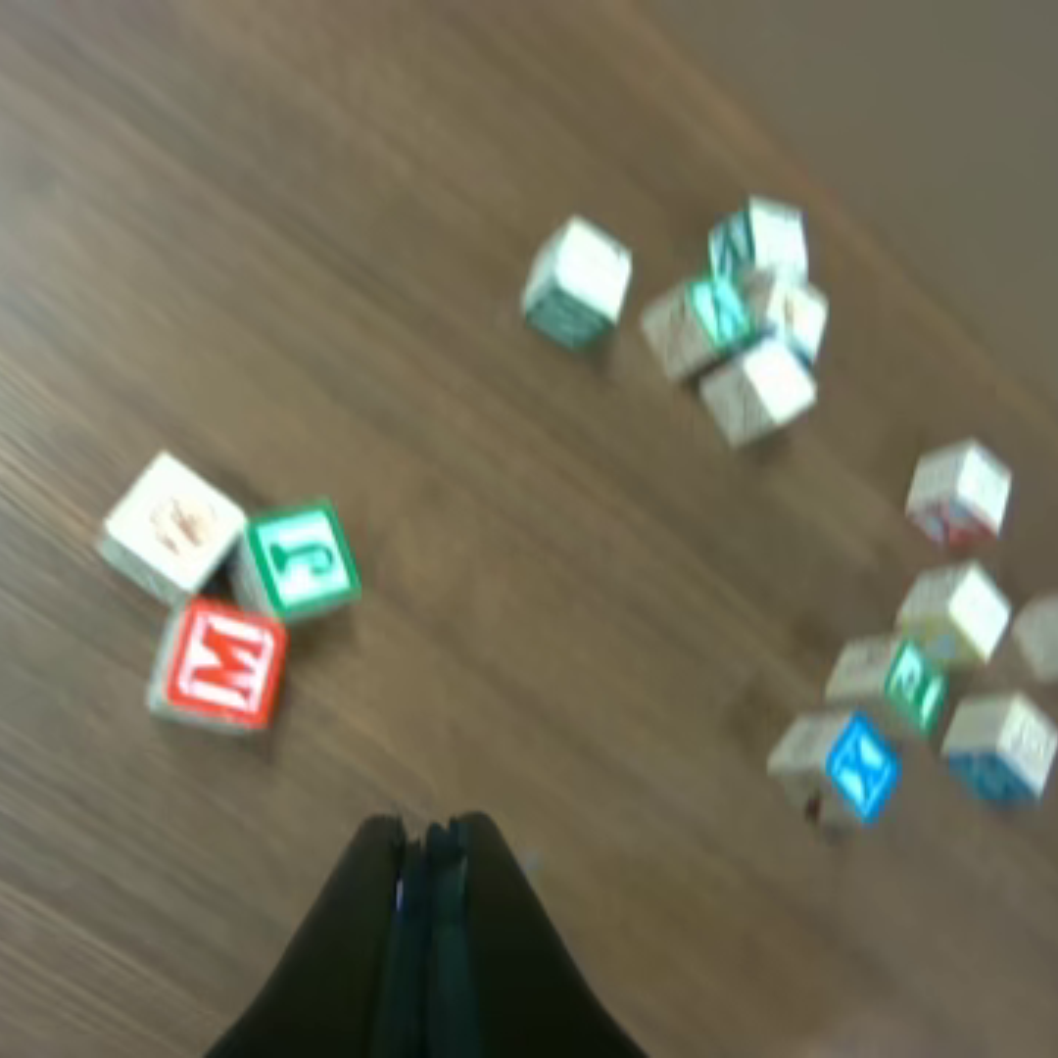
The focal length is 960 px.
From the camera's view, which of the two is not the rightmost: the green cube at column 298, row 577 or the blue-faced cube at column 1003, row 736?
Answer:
the green cube
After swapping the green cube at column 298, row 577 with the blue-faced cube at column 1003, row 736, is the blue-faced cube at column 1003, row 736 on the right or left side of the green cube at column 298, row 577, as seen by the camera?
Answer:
left
